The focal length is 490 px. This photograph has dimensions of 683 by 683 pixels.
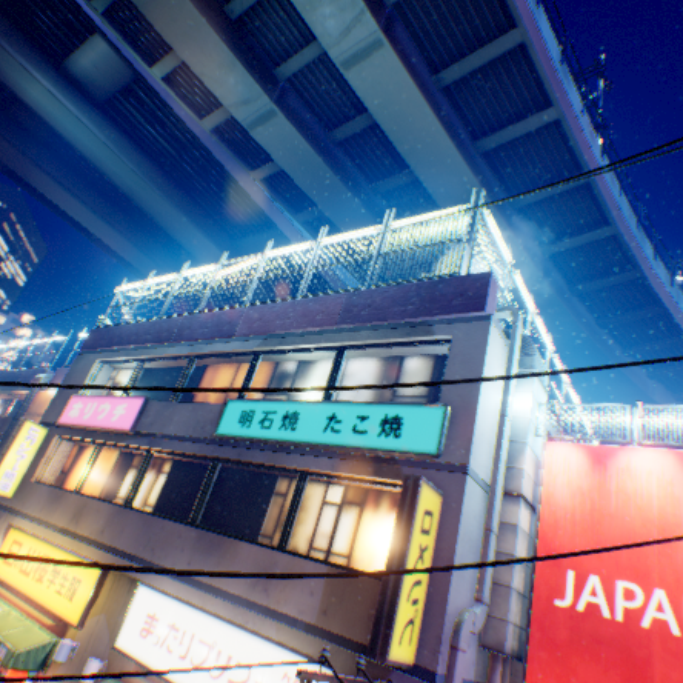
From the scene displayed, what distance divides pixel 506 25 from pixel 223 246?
2128cm

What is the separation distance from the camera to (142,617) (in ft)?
33.5

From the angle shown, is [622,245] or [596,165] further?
[622,245]

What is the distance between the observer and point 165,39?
61.5ft

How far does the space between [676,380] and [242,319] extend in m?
31.2

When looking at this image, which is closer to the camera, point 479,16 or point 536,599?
point 536,599

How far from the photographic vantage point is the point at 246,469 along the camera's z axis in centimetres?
1168

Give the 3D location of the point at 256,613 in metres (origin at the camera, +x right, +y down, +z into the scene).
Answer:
(-1.58, 4.93, 8.79)

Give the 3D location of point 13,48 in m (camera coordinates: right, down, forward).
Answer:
(-15.92, -14.15, 22.67)

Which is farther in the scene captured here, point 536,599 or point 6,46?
point 6,46

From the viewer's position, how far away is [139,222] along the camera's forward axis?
35.1m

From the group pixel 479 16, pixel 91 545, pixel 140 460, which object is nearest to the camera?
pixel 91 545

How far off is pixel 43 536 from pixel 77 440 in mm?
3116

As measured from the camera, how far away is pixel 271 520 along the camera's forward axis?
10467 millimetres

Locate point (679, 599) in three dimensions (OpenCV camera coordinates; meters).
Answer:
(4.74, 3.66, 7.36)

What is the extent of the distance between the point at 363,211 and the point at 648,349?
19.4 metres

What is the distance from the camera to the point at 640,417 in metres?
8.49

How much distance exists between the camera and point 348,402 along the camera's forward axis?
10.2m

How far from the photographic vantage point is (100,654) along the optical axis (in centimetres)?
1047

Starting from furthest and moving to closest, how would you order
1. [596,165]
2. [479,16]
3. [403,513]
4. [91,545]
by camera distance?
[596,165] → [479,16] → [91,545] → [403,513]

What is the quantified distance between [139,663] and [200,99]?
22589 mm

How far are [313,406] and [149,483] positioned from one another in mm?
5925

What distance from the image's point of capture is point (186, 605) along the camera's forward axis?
9.80 m
